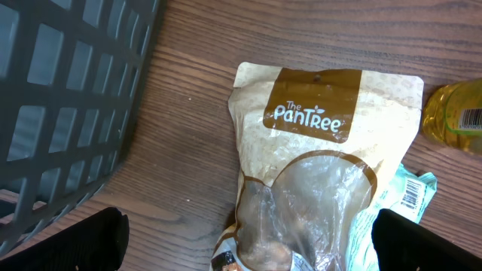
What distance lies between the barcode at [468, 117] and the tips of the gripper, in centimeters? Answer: 20.1 centimeters
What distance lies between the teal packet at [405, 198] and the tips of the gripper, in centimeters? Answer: 18.9 centimeters
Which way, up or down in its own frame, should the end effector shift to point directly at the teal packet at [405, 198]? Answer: down
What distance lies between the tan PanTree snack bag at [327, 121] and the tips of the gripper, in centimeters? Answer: 12.8 centimeters
